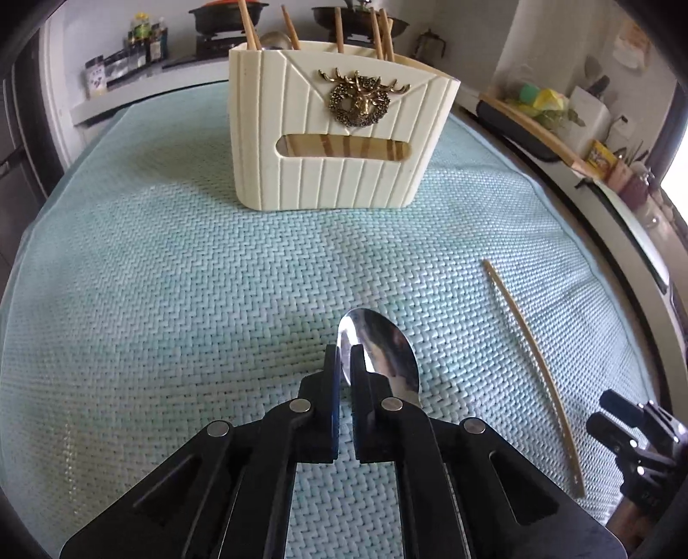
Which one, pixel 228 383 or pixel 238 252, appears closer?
pixel 228 383

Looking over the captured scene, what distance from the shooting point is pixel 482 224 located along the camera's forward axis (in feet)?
0.79

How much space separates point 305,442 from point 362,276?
122 millimetres

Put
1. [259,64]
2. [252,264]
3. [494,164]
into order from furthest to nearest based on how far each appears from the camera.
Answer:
[494,164] > [252,264] > [259,64]

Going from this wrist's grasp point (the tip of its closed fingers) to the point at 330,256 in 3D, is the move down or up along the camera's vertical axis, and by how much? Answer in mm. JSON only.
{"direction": "up", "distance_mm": 54}

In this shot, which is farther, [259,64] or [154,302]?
[154,302]

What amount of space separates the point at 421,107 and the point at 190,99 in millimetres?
459

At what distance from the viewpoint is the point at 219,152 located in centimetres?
24.3

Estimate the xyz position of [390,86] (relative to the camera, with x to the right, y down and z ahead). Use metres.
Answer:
(0.029, -0.119, 0.126)

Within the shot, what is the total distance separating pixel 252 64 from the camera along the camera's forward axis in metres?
0.10

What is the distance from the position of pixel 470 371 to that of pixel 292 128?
0.19 meters

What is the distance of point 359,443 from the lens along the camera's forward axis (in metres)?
0.07

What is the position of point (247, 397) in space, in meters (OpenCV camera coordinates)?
(-0.048, 0.057, 0.121)

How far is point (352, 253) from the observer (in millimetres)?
184

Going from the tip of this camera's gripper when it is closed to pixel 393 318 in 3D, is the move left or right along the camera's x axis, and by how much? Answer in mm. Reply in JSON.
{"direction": "right", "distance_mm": 32}

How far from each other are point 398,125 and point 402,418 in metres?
0.17

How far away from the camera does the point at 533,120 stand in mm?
481

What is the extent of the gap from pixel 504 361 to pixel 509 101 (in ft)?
3.08

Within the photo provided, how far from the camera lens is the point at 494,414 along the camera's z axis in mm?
131

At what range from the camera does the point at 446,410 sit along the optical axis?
0.424 ft

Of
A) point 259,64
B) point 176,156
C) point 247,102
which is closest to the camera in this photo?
point 259,64

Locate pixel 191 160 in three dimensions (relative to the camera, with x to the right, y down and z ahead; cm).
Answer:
(-16.2, -13.4, 23.0)

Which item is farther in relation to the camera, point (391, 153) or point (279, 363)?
point (391, 153)

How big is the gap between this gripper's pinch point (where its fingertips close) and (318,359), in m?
0.02

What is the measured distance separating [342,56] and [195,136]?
0.821 ft

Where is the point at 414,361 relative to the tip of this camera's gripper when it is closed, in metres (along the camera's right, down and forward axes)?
(0.041, 0.008, 0.010)

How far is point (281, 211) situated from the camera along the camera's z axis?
20.2cm
